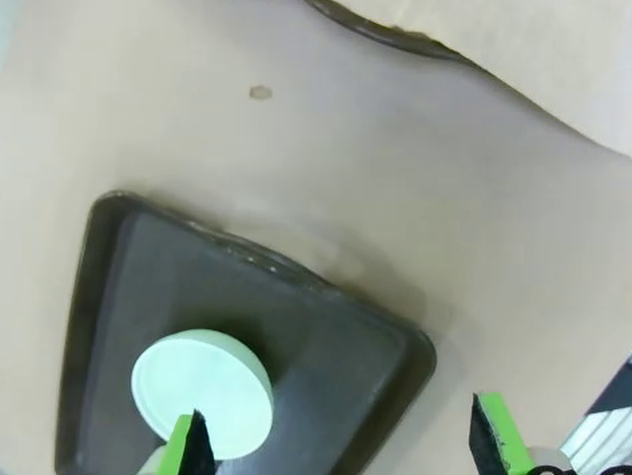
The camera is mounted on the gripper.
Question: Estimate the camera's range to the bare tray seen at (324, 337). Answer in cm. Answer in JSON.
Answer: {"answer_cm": 37}

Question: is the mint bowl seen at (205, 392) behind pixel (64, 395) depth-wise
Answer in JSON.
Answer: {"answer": false}

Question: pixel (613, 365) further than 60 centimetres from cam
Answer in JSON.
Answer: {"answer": false}

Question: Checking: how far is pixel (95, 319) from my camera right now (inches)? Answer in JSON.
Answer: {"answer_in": 16}

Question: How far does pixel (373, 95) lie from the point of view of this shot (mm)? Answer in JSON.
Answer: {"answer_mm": 314}

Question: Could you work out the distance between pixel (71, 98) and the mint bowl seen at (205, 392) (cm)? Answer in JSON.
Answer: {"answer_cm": 26}

